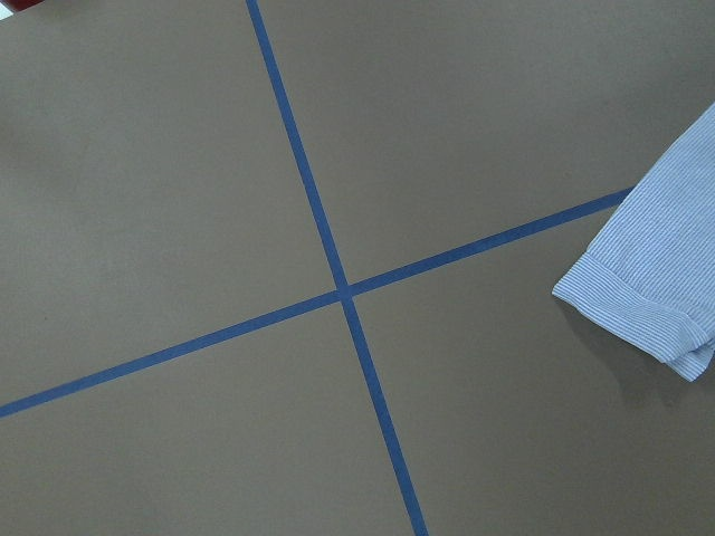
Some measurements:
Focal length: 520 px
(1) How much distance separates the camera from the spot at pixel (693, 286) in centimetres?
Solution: Around 38.9 cm.
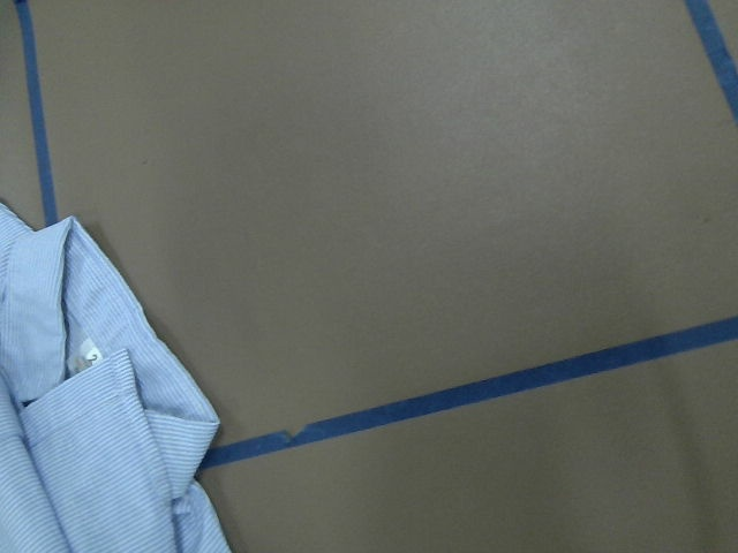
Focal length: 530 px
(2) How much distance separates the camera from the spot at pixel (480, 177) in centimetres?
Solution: Around 27.8 cm.
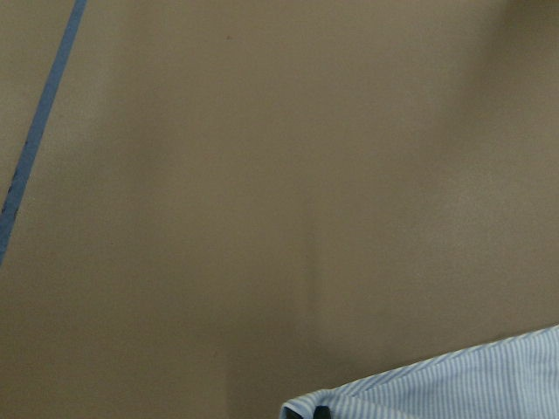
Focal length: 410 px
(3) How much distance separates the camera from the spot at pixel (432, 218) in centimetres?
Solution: Around 24.2 cm.
